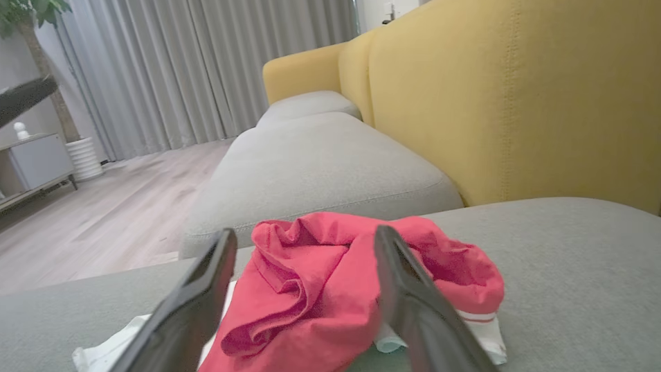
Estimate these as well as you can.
The spot at pixel <177, 34> vs the mustard-yellow upholstered backrest near <521, 73>: is the first one nearer the camera? Return JSON.
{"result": false}

Is the spot at pixel <83, 100> nearer to the camera than the spot at pixel <315, 53>, or the other way round? Return JSON.
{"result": "spot at pixel <315, 53>"}

Tell me how far into the scene the spot at pixel <97, 57> sits, measured from the camera. Answer in metres. Return JSON.
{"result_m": 3.34}

which is deeper the spot at pixel <554, 65> or the spot at pixel <270, 38>
Return JSON.
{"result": "spot at pixel <270, 38>"}

Measure the straight-line distance from the mustard-yellow upholstered backrest near <521, 73> to the spot at pixel <83, 100>. Answer in metres. Return JSON.
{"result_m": 4.16}

Camera-to-spot at pixel <52, 126> range? Answer in metres. Return JSON.
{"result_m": 2.85}

In the actual world, the spot at pixel <97, 57> is how far from the spot at pixel <177, 34>? Answer in metres. Return JSON.
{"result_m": 0.88}

